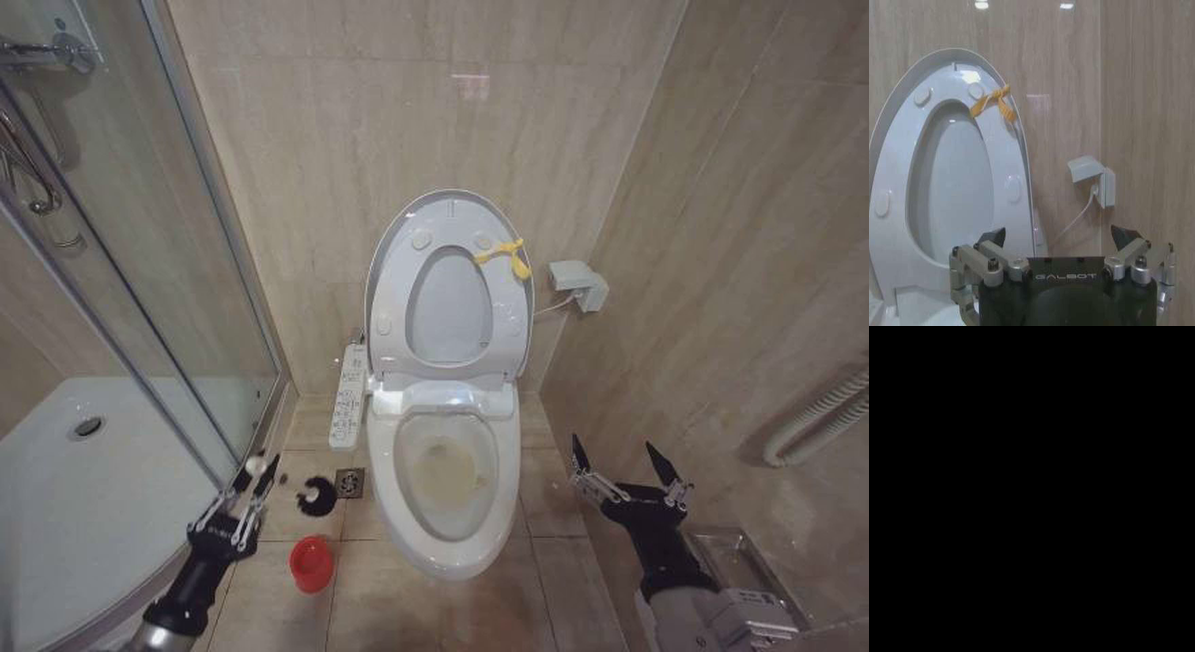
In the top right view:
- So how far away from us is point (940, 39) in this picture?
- 81.0 centimetres.
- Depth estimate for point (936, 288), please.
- 53.6 centimetres.
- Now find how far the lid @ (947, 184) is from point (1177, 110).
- 54.3 centimetres.
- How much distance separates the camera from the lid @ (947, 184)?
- 58.4 centimetres.
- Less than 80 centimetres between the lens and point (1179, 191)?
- Yes.
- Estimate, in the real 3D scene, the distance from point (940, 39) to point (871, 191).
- 46.7 centimetres.
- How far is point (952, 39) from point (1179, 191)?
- 79.4 centimetres.
